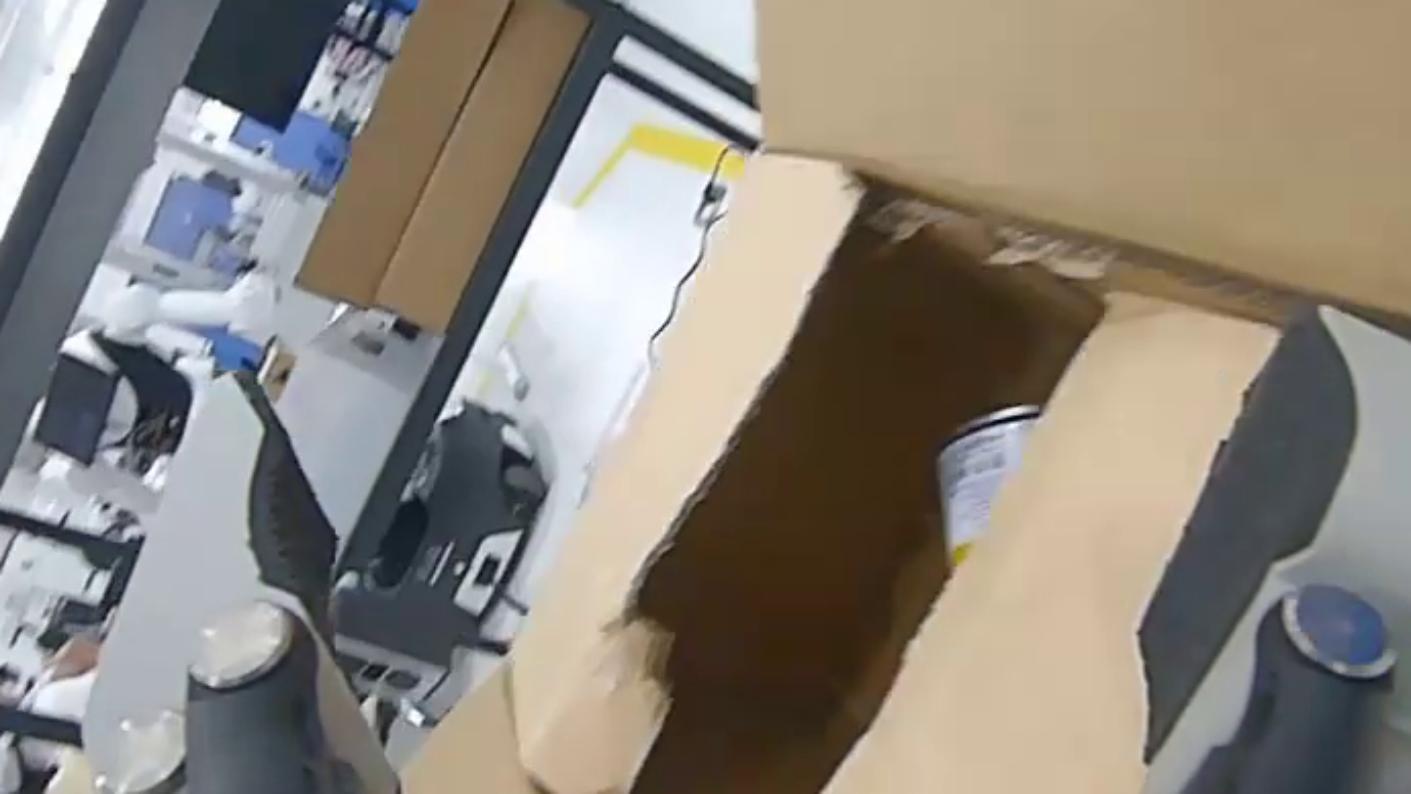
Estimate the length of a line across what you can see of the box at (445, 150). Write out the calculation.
Physical span ≈ 11.9 cm
Opposite edges: (371, 116), (512, 182)
Apparent span = √((512 - 371)² + (182 - 116)²) = 156 px
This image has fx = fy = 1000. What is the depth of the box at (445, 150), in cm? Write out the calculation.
Depth = focal length × physical span / apparent span = 1000 × 11.9 / 156 = 76.3 cm
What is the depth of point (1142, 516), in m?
0.196
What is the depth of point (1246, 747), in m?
0.071
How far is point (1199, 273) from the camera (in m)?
0.194
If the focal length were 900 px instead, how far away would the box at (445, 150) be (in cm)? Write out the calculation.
Depth = focal length × physical span / apparent span = 900 × 11.9 / 156 = 68.7 cm
